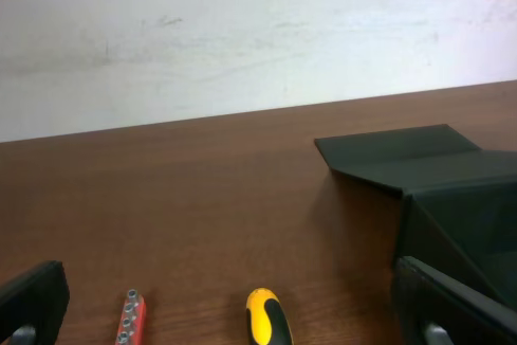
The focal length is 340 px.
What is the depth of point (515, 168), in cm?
29.1
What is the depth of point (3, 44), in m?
0.551
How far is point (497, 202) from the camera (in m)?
0.272
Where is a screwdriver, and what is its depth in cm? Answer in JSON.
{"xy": [266, 319], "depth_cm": 23.9}
